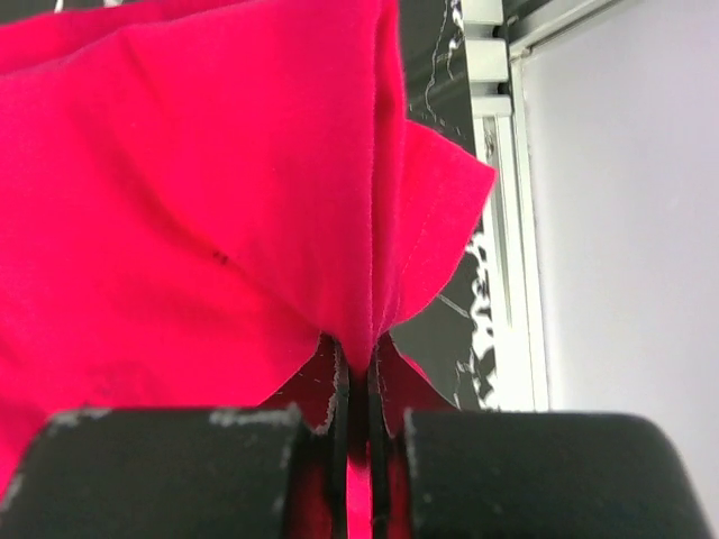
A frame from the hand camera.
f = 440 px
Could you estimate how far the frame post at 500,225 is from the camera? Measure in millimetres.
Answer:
roughly 233 millimetres
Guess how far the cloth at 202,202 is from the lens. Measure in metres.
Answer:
roughly 0.144 metres
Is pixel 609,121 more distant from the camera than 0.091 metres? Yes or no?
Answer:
yes
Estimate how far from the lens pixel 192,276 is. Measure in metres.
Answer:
roughly 0.149 metres
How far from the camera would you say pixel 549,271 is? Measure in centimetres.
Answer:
roughly 26.8 centimetres
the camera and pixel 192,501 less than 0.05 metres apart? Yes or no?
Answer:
yes
